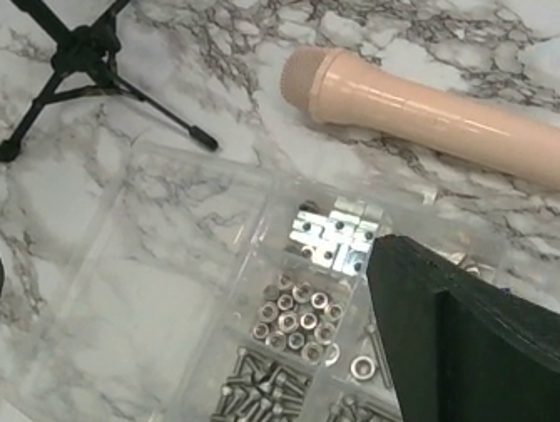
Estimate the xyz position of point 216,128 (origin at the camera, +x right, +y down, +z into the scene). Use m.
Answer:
(-0.047, -0.061, 0.476)

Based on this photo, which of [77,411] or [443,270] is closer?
[443,270]

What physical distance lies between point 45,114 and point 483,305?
1.650 feet

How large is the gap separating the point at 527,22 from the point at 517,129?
0.099 metres

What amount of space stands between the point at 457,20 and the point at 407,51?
38mm

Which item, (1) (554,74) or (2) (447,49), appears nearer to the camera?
(1) (554,74)

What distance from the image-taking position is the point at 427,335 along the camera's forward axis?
0.385ft

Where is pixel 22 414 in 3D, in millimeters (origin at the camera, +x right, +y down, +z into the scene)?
(-173, 137, 434)

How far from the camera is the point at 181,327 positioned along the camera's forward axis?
42.2 centimetres

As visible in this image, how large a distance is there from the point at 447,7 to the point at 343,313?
22.3 centimetres

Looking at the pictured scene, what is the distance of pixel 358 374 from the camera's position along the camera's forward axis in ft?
1.223

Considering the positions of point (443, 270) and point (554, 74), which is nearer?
point (443, 270)

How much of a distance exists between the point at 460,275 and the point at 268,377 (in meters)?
0.285

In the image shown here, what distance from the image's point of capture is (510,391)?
3.40 inches

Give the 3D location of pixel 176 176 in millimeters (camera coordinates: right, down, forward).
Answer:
(-75, -25, 470)

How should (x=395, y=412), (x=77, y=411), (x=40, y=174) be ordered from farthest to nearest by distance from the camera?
(x=40, y=174)
(x=77, y=411)
(x=395, y=412)

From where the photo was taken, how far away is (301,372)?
0.382m

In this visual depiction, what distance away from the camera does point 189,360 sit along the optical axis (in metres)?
0.410

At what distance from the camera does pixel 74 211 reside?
19.19 inches

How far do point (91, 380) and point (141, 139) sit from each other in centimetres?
18.0

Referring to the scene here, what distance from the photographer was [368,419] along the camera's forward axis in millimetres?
360

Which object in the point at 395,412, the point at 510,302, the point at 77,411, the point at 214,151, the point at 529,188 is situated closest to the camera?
the point at 510,302

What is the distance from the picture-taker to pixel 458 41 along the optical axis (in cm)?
44.2
